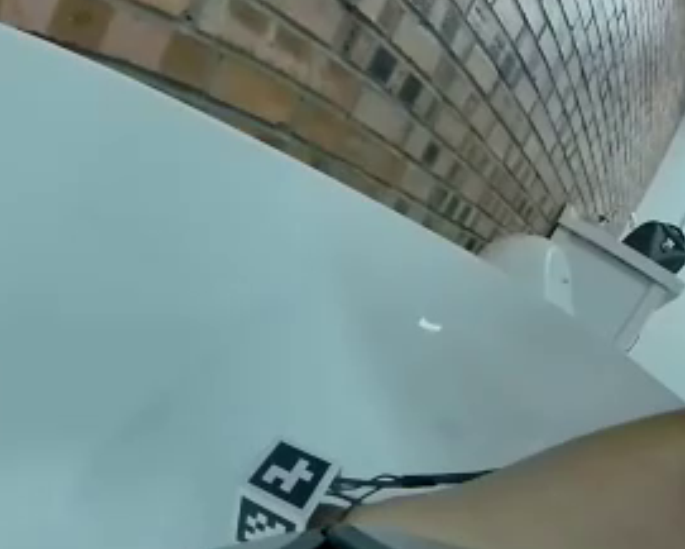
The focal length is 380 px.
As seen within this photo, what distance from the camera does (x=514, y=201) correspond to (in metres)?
1.016

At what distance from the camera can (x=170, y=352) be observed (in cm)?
39.4

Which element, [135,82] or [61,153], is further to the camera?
[135,82]

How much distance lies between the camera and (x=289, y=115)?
466 mm

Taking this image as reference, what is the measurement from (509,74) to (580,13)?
1.055 feet

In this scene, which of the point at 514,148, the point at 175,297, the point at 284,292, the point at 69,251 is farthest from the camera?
the point at 514,148

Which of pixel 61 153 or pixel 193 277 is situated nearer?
pixel 61 153

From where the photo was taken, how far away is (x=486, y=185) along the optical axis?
87.3 centimetres

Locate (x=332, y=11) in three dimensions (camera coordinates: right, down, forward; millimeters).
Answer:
(-7, -318, 423)

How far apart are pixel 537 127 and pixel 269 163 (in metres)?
0.771

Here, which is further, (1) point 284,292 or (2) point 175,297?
(1) point 284,292

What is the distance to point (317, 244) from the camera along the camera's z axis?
485 millimetres

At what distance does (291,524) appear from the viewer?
9.16 inches

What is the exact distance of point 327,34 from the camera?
17.17 inches

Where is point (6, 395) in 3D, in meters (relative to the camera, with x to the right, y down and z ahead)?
(-0.318, 0.107, 0.269)

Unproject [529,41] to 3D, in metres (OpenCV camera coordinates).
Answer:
(0.378, -0.474, 0.693)

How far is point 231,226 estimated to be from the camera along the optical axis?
406 mm

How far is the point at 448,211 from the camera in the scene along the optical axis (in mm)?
824

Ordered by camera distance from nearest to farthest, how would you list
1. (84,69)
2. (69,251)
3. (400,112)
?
(84,69), (69,251), (400,112)

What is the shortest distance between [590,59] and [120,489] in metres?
1.351

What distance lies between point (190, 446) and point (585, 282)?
54.36 inches

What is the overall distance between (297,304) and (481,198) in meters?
0.597

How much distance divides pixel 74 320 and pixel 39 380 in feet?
0.237
